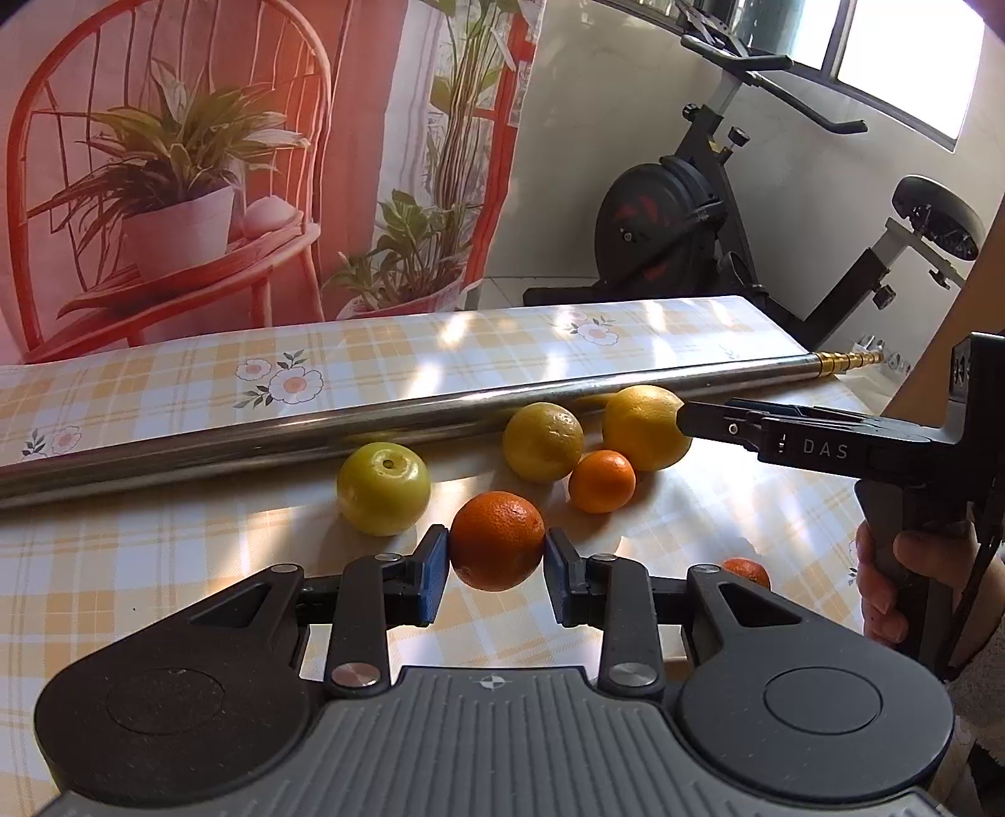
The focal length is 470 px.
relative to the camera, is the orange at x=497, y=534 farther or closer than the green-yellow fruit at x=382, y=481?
closer
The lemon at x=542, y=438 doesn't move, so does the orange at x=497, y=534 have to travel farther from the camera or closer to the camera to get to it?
farther
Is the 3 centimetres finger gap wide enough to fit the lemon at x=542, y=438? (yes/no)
no
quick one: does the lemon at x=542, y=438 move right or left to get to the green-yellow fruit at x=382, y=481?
left
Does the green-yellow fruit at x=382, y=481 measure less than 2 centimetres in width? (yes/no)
no
